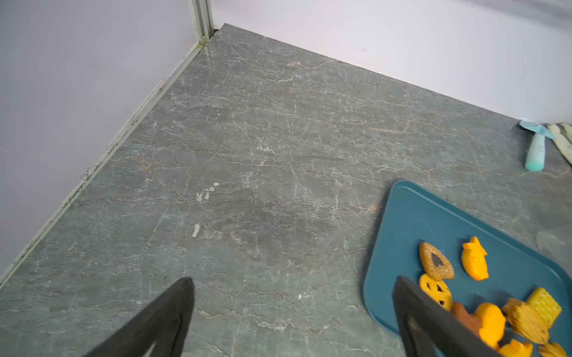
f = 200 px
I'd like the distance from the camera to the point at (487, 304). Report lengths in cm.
about 26.6 centimeters

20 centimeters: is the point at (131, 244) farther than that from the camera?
yes

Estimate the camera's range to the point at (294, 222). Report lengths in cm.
about 29.6 centimeters

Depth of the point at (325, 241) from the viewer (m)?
about 0.290 meters

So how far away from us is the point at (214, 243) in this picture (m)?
about 0.268 meters

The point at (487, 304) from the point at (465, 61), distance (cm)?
about 46.1 centimeters

